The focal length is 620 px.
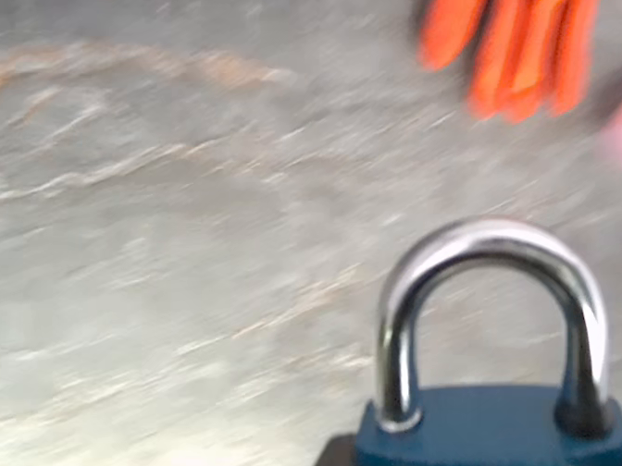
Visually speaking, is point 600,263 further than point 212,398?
Yes

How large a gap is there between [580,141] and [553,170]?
25mm

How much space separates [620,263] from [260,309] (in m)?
0.210

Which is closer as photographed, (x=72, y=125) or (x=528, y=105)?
(x=72, y=125)

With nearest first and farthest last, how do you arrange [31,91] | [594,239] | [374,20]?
[31,91], [374,20], [594,239]

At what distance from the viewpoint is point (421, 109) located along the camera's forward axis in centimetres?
28.1

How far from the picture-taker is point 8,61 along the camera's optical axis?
22.8 centimetres

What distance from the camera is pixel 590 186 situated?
324 mm

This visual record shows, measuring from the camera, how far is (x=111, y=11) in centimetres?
23.4

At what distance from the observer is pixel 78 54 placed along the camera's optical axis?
233 millimetres

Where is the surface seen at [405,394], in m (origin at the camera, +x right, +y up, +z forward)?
(0.014, -0.020, 0.089)

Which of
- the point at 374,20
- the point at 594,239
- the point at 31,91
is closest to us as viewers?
the point at 31,91

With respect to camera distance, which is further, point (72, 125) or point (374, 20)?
point (374, 20)

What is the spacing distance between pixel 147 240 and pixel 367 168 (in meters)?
0.089

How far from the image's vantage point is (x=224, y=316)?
0.266 meters

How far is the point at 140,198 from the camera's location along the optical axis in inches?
9.78

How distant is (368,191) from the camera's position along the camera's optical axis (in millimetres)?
278

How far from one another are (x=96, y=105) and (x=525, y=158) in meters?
0.193

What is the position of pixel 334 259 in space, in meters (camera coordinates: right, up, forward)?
(0.012, -0.010, 0.278)

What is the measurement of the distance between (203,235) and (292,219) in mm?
34

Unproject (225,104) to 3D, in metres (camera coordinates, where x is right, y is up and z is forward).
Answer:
(-0.031, 0.047, 0.252)

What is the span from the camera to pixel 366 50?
0.267 m
